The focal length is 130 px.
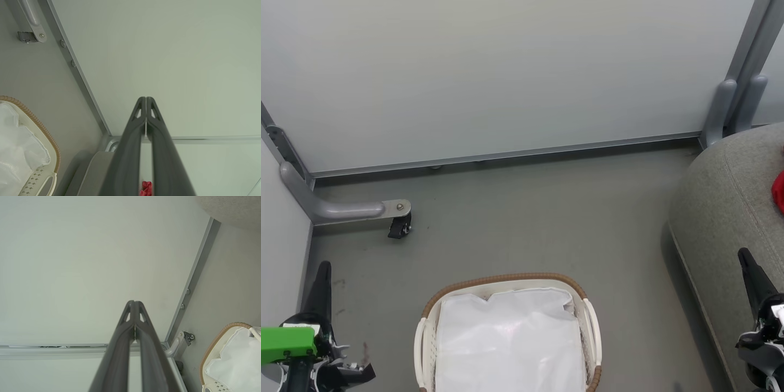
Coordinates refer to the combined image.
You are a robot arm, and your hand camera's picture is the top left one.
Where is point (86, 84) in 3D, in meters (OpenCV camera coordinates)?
(-0.236, -0.073, 0.743)

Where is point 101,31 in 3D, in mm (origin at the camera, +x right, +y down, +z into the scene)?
(-123, -283, 560)

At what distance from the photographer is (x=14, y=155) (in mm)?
407

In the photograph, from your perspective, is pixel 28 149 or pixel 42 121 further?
pixel 42 121

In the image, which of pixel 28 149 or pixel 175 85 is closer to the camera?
pixel 28 149

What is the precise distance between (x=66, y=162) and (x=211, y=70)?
2.635 ft

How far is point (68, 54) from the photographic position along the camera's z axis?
0.719m

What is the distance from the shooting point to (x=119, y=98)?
2.469ft

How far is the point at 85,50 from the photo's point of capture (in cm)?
63.0

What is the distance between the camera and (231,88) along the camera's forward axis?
0.569 metres

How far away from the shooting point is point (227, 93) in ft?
1.919

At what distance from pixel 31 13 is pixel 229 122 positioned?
101.7cm

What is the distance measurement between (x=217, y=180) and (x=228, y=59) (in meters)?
1.070

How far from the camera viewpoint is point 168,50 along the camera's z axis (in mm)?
543

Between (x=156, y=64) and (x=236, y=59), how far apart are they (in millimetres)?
328

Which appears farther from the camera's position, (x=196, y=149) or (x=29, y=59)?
(x=196, y=149)

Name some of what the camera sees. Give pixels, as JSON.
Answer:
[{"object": "red clothing", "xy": [146, 189]}]

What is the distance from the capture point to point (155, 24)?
19.56 inches
